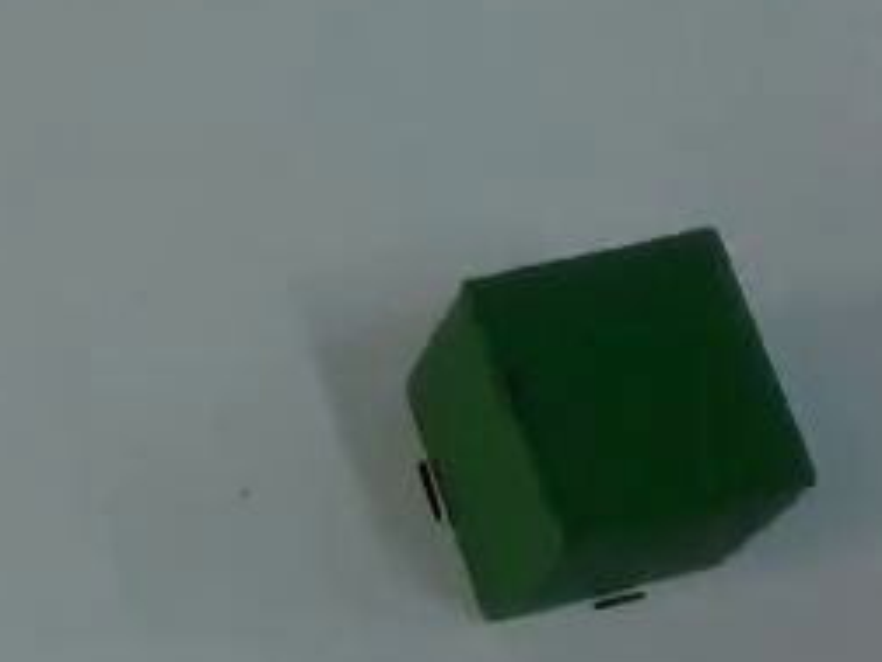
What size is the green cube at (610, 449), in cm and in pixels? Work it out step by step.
Physical span ≈ 6.3 cm
Edge pixels: (553, 261), (651, 583)
Span in the image = √((651 - 553)² + (583 - 261)²) = 337 px
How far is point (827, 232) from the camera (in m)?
0.453
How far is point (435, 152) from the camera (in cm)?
44.6
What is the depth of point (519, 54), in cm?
46.0
